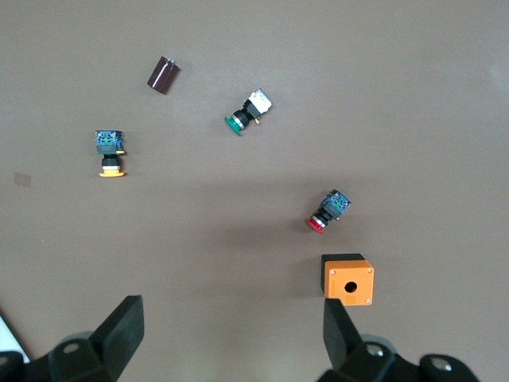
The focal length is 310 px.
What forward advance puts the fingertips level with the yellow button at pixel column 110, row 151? Looks like 36.2 cm.
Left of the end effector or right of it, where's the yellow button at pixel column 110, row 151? It's left for the yellow button at pixel column 110, row 151.
